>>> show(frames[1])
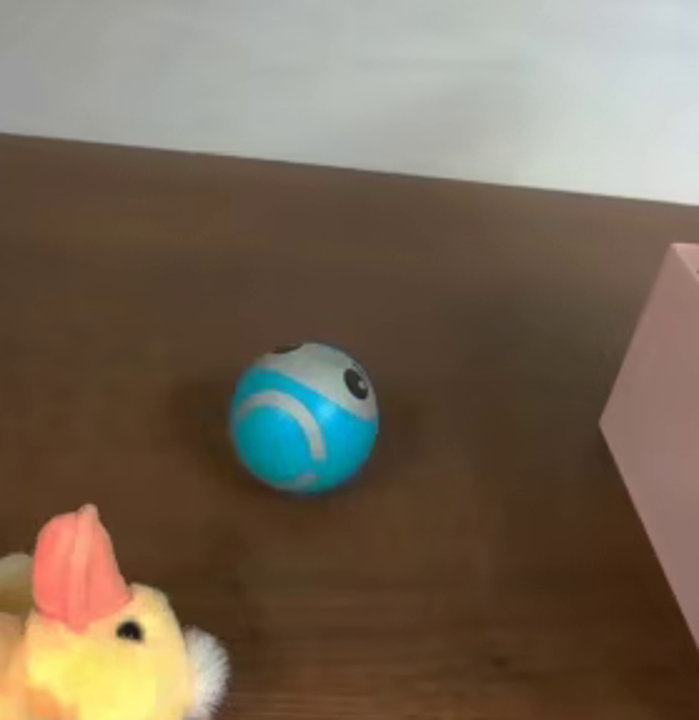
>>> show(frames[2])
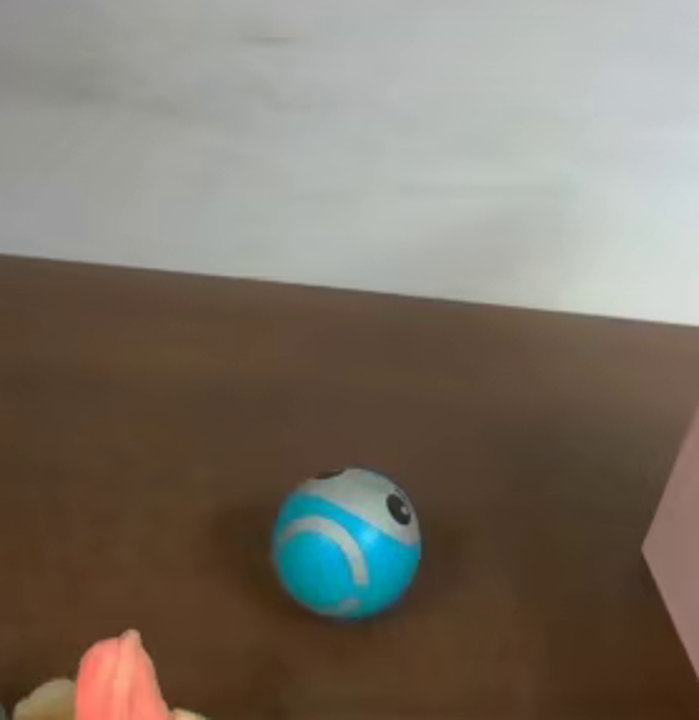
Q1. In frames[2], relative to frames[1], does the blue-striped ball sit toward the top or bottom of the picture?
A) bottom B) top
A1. A

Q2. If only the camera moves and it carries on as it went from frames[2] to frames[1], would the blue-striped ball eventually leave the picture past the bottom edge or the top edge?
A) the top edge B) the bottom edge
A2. A

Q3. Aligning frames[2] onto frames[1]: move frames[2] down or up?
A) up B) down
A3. A

